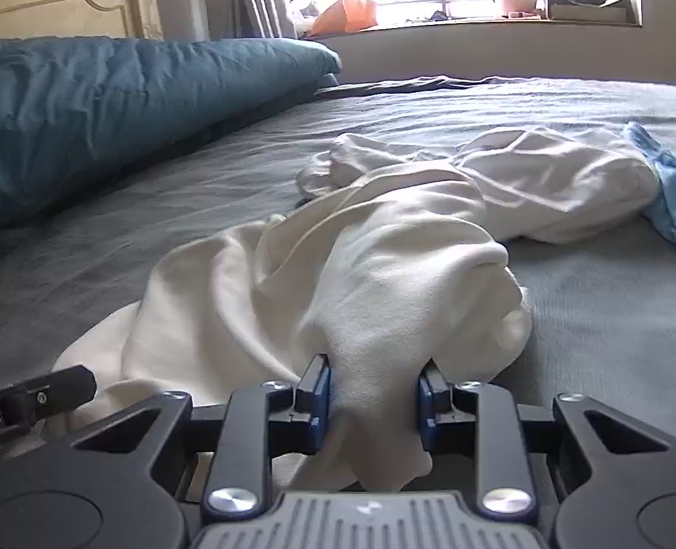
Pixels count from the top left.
How much farther the spot at (388, 28) is than the spot at (5, 136) from the camera: 44.6 inches.
The depth of the spot at (76, 192) is 25.4 inches.
Ranking the spot at (465, 517) and the spot at (329, 91) by depth, the farther comes out as the spot at (329, 91).
Comparing the spot at (130, 91) and the spot at (116, 248), the more distant object is the spot at (130, 91).
The segment joining the spot at (116, 248) and the spot at (388, 28) has a length of 60.7 inches.
Measured point to point, the spot at (76, 192) and the spot at (465, 517) are 29.4 inches apart.
